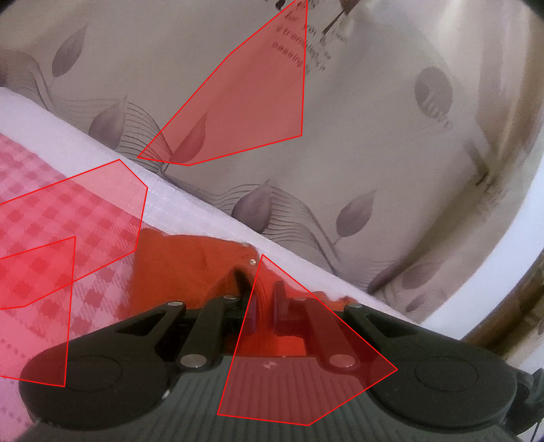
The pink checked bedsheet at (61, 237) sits 157mm from the camera.
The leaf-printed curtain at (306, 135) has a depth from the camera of 301mm.
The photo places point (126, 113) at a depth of 271mm.
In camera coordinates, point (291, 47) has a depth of 230mm.
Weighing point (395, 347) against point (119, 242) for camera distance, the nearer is point (395, 347).
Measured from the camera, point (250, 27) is 223mm away.
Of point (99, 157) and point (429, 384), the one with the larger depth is point (99, 157).
